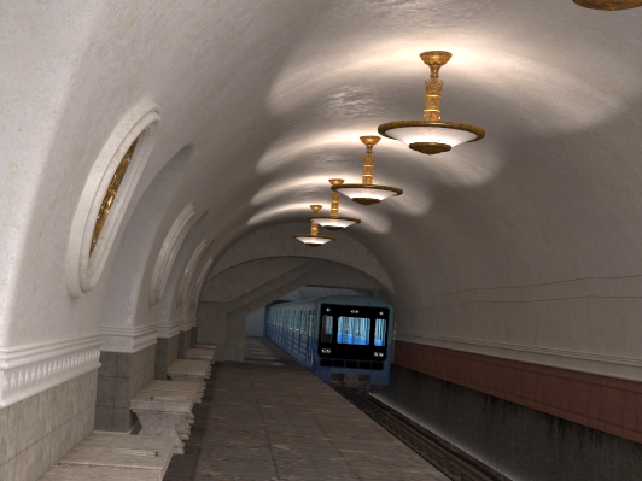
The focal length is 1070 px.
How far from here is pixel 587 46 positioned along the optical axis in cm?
903

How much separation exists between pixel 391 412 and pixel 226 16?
2285 cm

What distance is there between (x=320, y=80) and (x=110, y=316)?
10.2 feet

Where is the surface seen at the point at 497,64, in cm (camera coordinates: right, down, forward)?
(167, -167, 1029)

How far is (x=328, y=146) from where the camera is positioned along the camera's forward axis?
617 inches

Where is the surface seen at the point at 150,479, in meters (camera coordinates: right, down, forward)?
(-0.93, 1.30, 5.78)

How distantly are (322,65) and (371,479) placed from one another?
3.83m

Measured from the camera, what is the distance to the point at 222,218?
60.9 feet

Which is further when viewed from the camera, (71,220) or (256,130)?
(256,130)

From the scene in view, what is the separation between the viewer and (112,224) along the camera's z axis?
6673mm

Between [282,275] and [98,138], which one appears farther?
[282,275]

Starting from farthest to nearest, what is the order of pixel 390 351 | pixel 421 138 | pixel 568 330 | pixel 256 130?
pixel 390 351
pixel 568 330
pixel 256 130
pixel 421 138

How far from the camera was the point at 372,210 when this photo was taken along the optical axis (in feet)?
75.7

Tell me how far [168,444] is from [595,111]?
5.44m

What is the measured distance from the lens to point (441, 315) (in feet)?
77.4

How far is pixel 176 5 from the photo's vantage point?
5.24 m

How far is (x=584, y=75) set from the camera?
968 cm

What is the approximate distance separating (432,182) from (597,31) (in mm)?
8671

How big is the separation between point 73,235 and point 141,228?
4.71 meters

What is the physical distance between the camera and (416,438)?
2224 centimetres

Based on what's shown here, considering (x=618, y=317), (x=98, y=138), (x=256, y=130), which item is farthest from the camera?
(x=618, y=317)

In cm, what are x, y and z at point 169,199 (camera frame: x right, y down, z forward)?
(-145, -39, 1018)

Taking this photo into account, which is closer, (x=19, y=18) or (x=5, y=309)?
(x=19, y=18)
